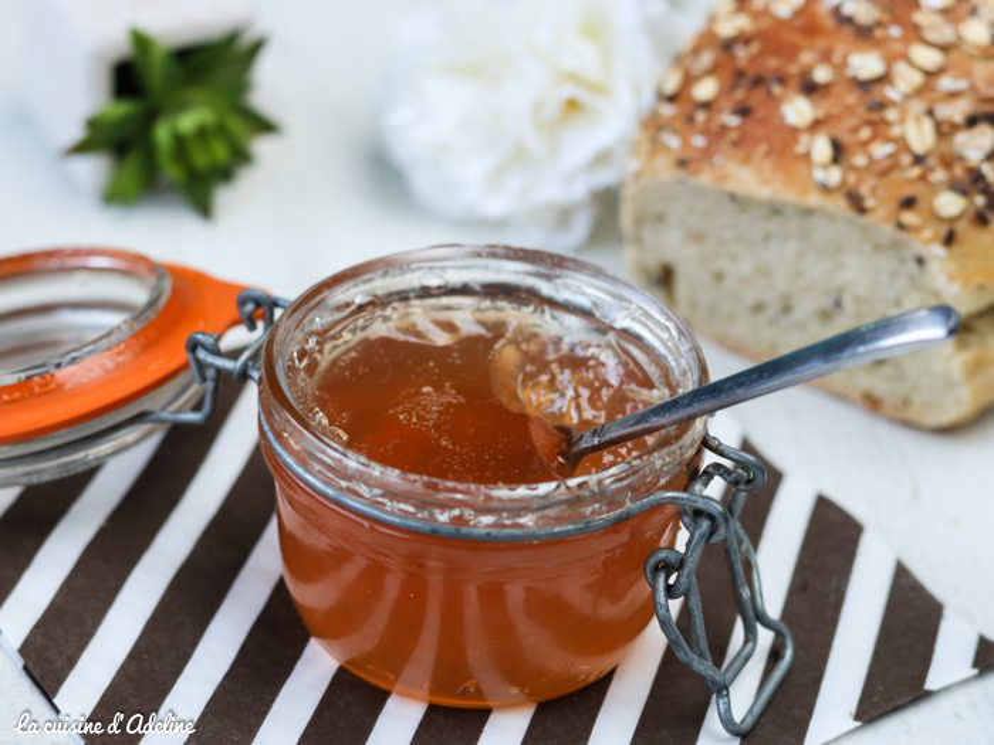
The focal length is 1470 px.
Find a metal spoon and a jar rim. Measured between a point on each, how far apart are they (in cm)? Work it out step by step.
Metal spoon: pixel (763, 378), depth ≈ 28.7 cm
Jar rim: pixel (456, 491), depth ≈ 29.3 cm
Gap across the image ≈ 6.4 cm
Depth gap = 29.3 - 28.7 = 0.6 cm
Total distance = √(gap across the image² + depth gap²) = √(6.4² + 0.6²) = 6.4 cm
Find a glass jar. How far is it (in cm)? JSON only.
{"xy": [472, 541], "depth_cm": 29.7}
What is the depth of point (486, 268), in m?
0.367
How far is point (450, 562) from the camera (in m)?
0.302
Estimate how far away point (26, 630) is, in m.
0.349
